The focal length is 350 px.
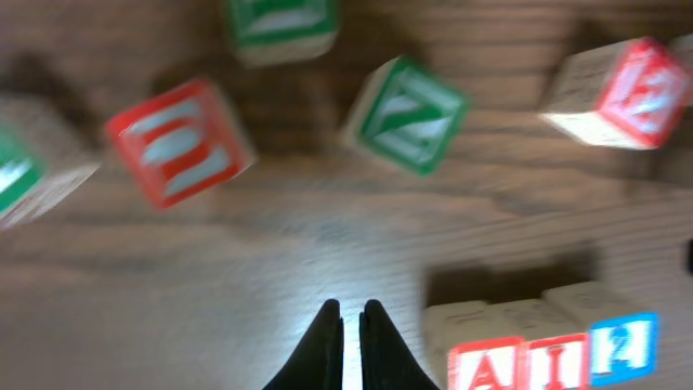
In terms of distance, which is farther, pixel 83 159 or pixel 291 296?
pixel 291 296

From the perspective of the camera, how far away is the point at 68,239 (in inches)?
5.21

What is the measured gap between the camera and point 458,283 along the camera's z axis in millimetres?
162

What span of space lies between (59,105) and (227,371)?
0.402 ft

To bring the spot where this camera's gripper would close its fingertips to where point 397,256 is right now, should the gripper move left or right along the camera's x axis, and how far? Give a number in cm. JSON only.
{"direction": "right", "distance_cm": 2.2}

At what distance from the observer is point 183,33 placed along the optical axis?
0.413ft

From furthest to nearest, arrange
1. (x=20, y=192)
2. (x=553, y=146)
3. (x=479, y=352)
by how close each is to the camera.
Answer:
(x=553, y=146)
(x=479, y=352)
(x=20, y=192)

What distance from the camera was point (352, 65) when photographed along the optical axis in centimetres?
13.7

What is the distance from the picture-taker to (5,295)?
0.434 feet

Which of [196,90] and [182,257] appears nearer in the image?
[196,90]

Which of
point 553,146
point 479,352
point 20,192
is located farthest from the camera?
point 553,146

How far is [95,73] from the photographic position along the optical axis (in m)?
0.124

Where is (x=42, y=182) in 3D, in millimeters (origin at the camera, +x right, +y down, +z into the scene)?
(-89, -4, 101)

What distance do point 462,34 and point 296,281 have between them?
12.3cm

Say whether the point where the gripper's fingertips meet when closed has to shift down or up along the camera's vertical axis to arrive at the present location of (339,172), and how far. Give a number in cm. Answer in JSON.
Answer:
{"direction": "up", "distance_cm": 4.3}

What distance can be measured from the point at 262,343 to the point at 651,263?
0.195 m

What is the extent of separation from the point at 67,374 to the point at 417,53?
19.2cm

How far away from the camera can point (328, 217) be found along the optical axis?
147mm

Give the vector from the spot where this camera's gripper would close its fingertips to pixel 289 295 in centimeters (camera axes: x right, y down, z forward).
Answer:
(-2.4, 0.9, 5.5)

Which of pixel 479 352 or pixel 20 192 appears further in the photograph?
pixel 479 352

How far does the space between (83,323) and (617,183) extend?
0.242m

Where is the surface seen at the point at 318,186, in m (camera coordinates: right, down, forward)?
(-0.012, -0.004, 0.144)

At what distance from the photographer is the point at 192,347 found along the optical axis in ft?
0.484

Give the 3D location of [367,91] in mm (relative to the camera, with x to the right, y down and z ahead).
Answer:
(7, -37, 126)

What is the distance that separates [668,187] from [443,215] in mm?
117

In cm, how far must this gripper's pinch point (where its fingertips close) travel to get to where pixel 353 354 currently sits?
7.6

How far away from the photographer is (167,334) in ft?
0.475
